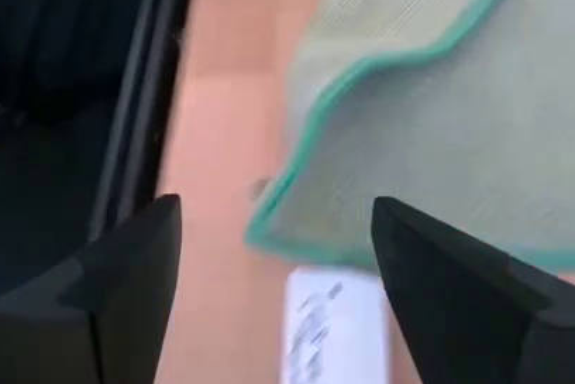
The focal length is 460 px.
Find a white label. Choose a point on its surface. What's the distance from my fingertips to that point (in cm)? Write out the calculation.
Where the fingertips would meet: pixel (286, 213), depth: about 10.9 cm
White label: pixel (331, 322), depth: about 16.0 cm
Ahead = object depth - fingertip depth = 16.0 - 10.9 = 5.1 cm
Right of the fingertips: about 2.1 cm
Down from the fingertips: about 4.7 cm
Straight-line distance = sqrt(ahead^2 + right^2 + down^2) = sqrt(5.1^2 + 2.1^2 + 4.7^2) = 7.2 cm
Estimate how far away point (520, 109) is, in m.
0.167
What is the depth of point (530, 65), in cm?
17.2
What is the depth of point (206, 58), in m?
0.226
